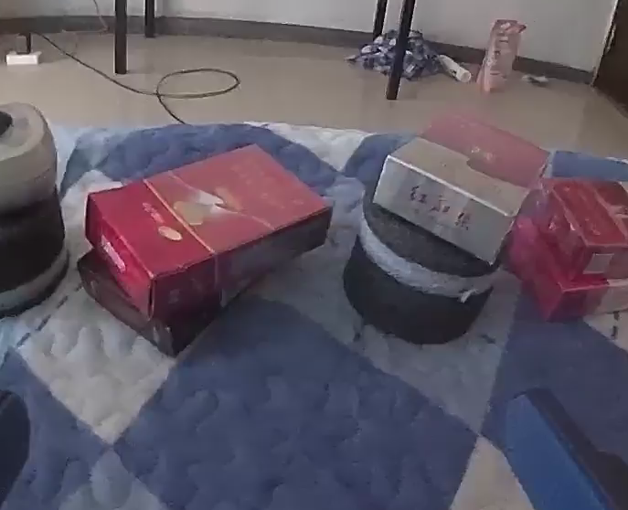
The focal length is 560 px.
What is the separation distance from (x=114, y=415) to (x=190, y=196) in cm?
8.6

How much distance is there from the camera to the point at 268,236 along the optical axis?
20.2 centimetres

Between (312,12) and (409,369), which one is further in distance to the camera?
(312,12)

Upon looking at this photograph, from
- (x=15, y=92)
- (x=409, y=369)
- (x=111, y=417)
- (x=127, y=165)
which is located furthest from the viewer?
(x=15, y=92)

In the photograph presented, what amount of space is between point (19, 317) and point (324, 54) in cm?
165.0

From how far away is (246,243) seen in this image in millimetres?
196

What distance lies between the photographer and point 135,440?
17.8cm

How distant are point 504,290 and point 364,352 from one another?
0.287 ft

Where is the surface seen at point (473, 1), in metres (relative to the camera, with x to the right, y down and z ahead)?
(0.560, -0.857, 1.739)

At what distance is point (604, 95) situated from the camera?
1.919 m

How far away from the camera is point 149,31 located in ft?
5.372

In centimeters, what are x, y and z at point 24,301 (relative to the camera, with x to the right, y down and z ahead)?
(-11.6, 2.0, 20.5)

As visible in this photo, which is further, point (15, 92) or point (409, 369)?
point (15, 92)

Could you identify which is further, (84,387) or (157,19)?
(157,19)

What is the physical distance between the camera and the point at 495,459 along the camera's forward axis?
0.192 meters

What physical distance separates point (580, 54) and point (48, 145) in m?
2.162

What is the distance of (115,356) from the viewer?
0.200 metres

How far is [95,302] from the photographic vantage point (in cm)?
21.6

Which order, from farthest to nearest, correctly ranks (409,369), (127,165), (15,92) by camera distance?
(15,92)
(127,165)
(409,369)

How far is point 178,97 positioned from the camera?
1351 mm

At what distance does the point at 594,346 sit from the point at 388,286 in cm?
10.9

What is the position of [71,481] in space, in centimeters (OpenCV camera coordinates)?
(-7.8, 7.5, 16.2)
